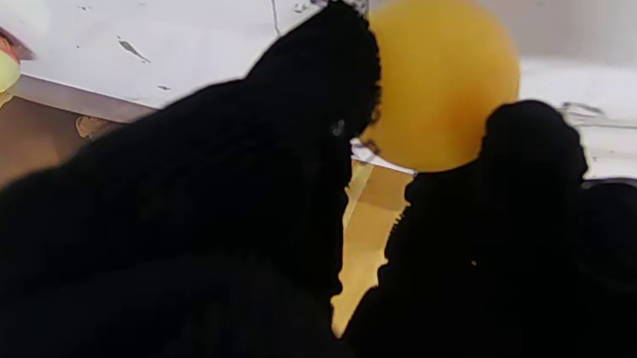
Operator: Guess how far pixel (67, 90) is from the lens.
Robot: Pixel (67, 90) sits about 578 mm away.
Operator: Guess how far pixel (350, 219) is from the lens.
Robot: Pixel (350, 219) sits about 440 mm away.
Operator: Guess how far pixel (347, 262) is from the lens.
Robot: Pixel (347, 262) sits about 424 mm away.
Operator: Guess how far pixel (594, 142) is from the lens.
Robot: Pixel (594, 142) sits about 208 mm away.
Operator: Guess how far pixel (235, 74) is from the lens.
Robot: Pixel (235, 74) sits about 278 mm away.
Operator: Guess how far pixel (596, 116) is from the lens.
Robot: Pixel (596, 116) sits about 186 mm away.
